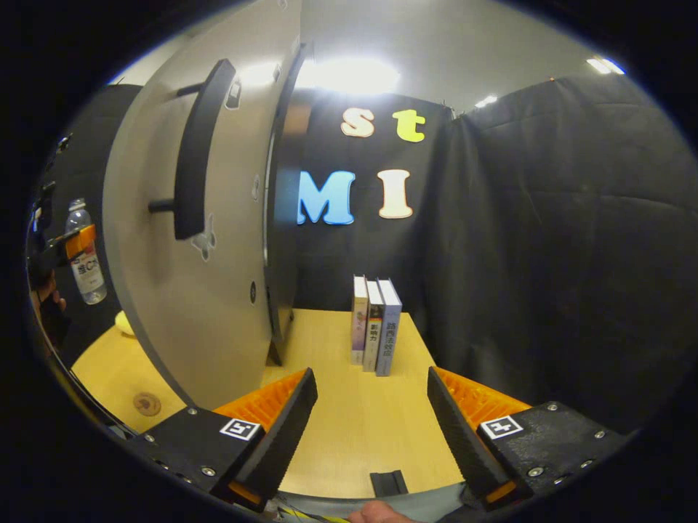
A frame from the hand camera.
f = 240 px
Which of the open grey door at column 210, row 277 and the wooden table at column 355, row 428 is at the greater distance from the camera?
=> The farther one is the wooden table.
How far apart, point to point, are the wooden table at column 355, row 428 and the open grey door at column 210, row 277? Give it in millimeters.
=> About 425 mm, straight-line.
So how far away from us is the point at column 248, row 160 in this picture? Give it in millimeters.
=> Looks like 280 mm.
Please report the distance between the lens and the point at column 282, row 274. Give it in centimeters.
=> Roughly 54.0 cm.
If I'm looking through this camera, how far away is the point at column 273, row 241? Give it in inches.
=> Roughly 17.1 in from the viewpoint.
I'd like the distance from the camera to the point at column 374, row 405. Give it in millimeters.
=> Estimated at 425 mm.
